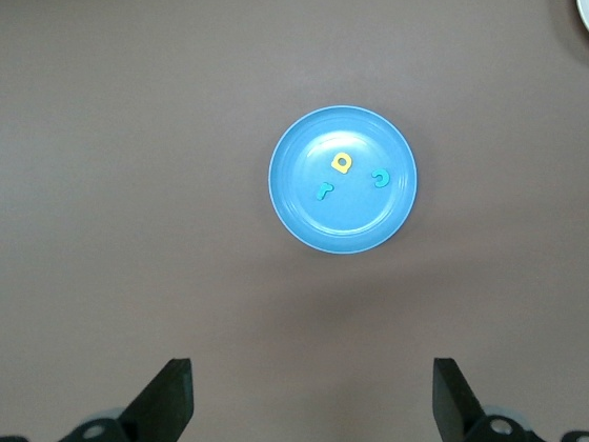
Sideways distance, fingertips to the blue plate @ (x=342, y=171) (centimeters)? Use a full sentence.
Relative to the jaws, the side-to-side position of the blue plate @ (x=342, y=171) is 1.3 cm to the right.
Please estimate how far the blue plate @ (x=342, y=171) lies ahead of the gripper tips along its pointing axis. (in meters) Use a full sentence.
Along the gripper's pointing direction, the blue plate @ (x=342, y=171) lies ahead of the fingertips by 0.400 m.
